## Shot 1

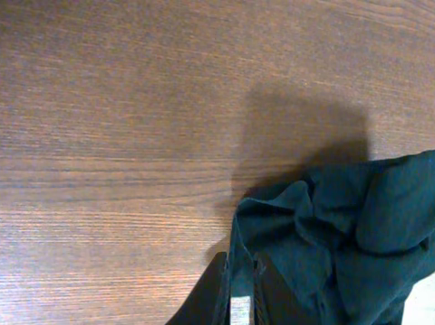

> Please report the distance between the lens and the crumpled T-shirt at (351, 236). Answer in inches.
~9.0 in
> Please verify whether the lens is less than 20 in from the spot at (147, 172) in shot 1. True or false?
true
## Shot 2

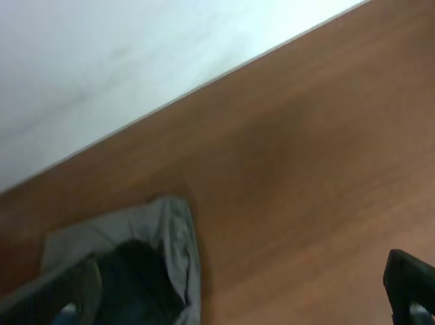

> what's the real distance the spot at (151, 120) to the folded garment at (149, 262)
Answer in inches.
~13.1 in
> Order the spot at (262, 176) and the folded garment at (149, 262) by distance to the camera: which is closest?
the folded garment at (149, 262)
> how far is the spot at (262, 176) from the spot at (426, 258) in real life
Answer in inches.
~11.6 in
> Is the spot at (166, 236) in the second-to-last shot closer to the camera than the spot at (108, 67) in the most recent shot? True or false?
true
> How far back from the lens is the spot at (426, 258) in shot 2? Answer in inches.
~16.3 in
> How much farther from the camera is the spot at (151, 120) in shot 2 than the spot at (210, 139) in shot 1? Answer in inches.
18.1 in
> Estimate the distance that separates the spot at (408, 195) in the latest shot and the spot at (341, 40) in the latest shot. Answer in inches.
~14.6 in
